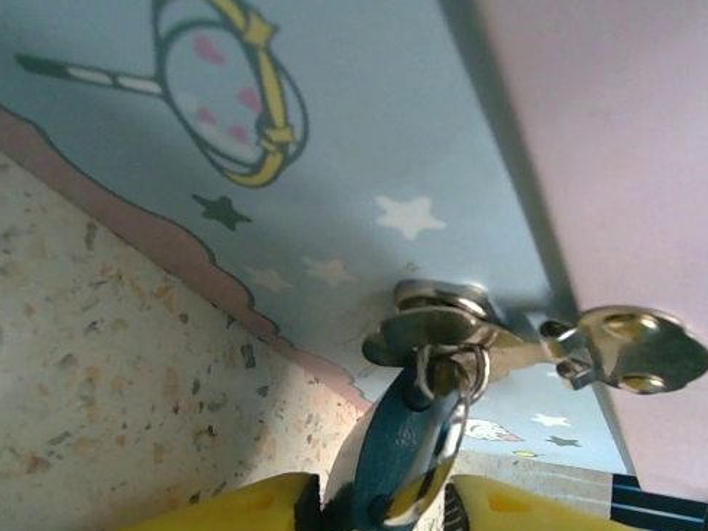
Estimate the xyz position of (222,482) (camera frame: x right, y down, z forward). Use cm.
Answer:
(-2.2, 3.7, 9.4)

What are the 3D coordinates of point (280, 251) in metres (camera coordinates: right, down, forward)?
(-0.009, -0.002, 0.069)

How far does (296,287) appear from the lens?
77 mm

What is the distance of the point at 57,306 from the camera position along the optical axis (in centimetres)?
7.1

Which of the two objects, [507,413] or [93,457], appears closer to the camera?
[93,457]

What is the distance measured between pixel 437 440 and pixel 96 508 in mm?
47

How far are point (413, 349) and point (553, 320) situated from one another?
0.77 inches

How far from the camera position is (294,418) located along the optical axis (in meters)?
0.111

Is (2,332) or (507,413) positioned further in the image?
(507,413)

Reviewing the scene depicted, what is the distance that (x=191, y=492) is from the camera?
8.8 centimetres

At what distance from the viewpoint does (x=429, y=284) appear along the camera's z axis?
0.065m

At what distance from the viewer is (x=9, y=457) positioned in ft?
0.216

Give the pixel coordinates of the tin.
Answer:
(342,109)

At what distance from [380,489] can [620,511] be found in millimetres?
557

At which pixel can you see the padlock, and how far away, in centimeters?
(398, 460), 7.6 centimeters

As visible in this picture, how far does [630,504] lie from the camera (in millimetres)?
524

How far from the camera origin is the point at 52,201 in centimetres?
7.1

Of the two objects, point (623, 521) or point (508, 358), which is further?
point (623, 521)
